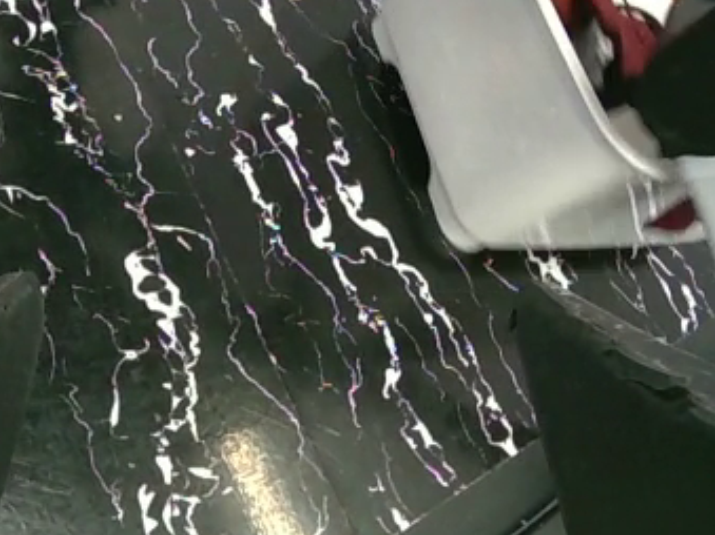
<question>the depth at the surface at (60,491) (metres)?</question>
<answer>0.386</answer>
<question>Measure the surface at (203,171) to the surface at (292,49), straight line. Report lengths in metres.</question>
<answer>0.146</answer>
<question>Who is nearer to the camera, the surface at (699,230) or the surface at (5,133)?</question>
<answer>surface at (5,133)</answer>
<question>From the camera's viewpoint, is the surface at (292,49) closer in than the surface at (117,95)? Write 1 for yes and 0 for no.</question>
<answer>0</answer>
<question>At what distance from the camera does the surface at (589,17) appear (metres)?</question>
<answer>0.512</answer>
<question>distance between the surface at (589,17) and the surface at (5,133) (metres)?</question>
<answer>0.359</answer>
